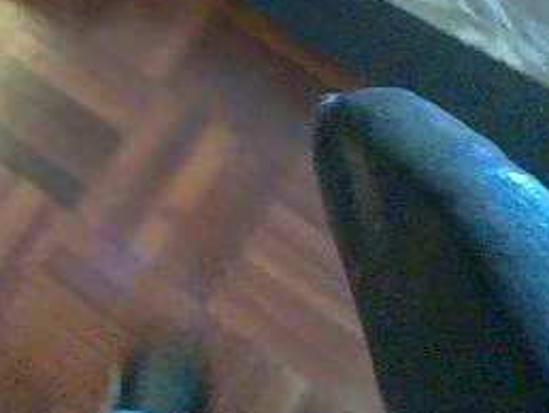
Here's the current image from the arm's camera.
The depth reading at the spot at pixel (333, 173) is 10 centimetres.
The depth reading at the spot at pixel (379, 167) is 9 centimetres.
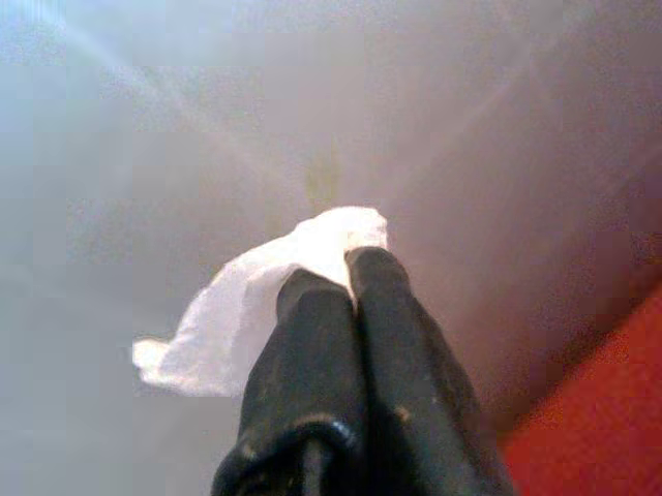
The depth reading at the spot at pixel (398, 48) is 15 centimetres.
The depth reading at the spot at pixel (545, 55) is 17 centimetres.
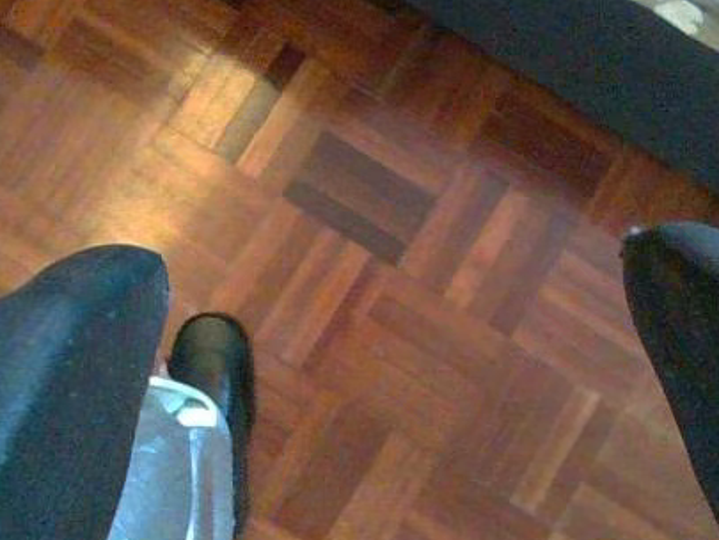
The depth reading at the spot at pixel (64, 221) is 64 centimetres.
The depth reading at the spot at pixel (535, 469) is 66 centimetres.
